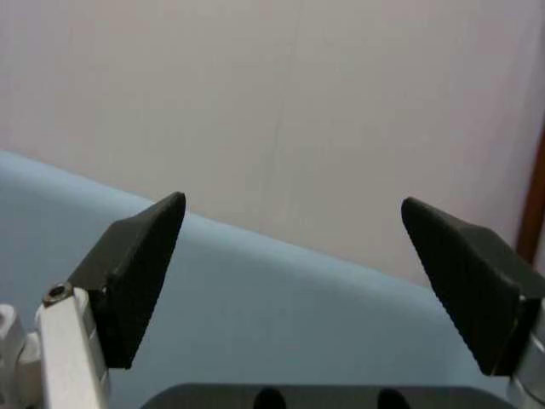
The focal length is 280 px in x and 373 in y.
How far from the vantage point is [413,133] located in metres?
0.796

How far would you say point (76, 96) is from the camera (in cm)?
69.1

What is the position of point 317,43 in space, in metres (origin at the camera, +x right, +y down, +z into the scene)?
(0.128, -0.333, 0.750)

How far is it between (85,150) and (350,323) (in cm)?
75.7

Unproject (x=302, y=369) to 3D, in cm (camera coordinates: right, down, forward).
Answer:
(8.4, 31.8, 71.6)

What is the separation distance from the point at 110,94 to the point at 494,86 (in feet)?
3.514

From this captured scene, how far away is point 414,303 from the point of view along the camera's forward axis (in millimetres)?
732

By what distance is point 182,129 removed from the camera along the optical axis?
0.737 m

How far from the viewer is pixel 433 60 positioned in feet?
2.564

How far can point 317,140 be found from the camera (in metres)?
0.779

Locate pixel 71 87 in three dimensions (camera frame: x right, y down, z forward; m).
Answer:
(-0.501, -0.224, 0.688)

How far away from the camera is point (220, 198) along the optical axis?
0.769 meters

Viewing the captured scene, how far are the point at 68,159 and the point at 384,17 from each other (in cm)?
88.6

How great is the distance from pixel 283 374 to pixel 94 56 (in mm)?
777

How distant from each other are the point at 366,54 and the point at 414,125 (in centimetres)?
20.8

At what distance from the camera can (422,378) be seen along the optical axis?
723mm

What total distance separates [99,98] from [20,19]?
0.221 meters

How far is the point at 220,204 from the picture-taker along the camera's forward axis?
770mm
